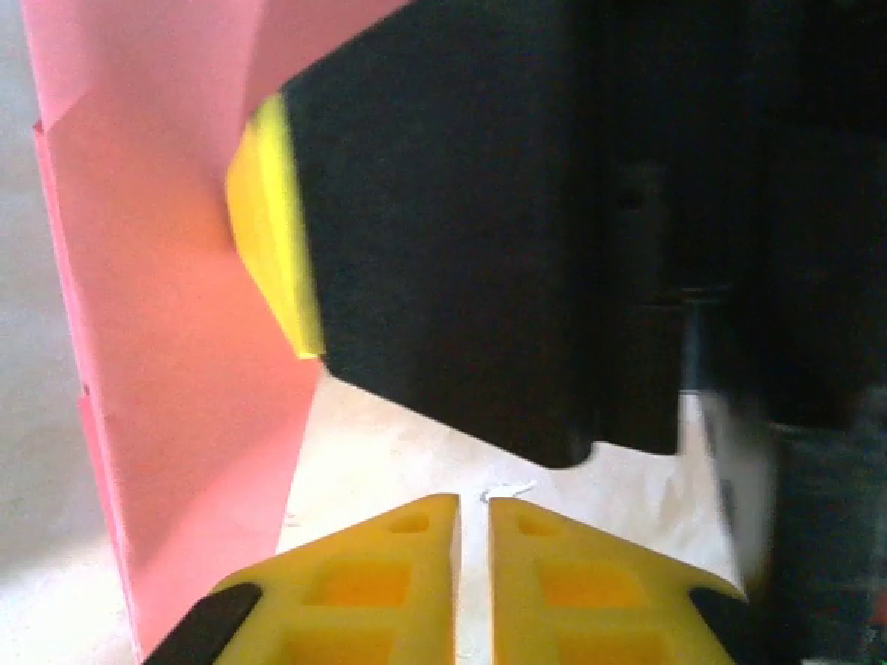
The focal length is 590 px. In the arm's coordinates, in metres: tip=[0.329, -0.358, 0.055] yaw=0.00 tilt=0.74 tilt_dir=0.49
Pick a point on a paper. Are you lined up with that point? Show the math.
Paper: at (161, 41)
Spot straight below the gripper: (356, 451)
Gap right in the image ≈ -0.034 m
Gap up in the image ≈ 0.076 m
Image right, in the arm's axes = (cos(yaw), sin(yaw)) = (cos(0.00), sin(0.00)) = (1.000, 0.000)
Image up, in the arm's axes = (-sin(yaw), cos(yaw)) = (0.000, 1.000)
Move = gap right × image right + gap up × image up = -0.034 × (1.000, 0.000) + 0.076 × (0.000, 1.000) = (-0.034, 0.076) m
New position = tip + move = (0.329, -0.358) + (-0.034, 0.076) = (0.295, -0.282) m
Length of the move = √((-0.034)² + 0.076²) = 0.083 m
Lined up (within 0.02 m)? 0.083 ≥ 0.02, so no
